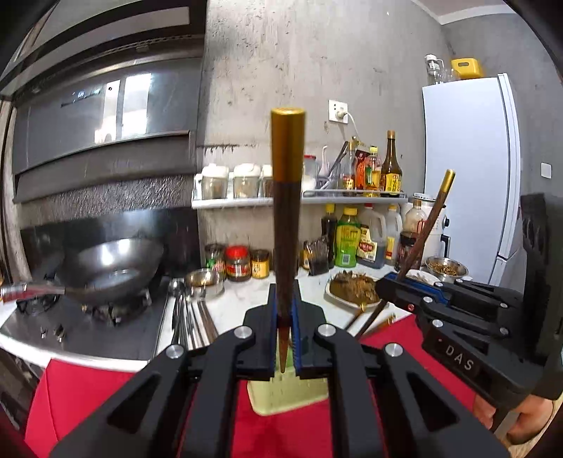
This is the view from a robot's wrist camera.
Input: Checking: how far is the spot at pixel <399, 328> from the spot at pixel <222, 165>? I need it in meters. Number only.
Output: 0.723
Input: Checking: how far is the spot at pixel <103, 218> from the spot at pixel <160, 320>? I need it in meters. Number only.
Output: 0.436
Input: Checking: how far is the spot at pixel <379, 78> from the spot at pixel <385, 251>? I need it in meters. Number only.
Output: 0.809
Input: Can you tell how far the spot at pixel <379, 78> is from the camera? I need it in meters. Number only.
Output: 0.732
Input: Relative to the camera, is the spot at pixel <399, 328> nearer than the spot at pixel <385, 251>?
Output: Yes.
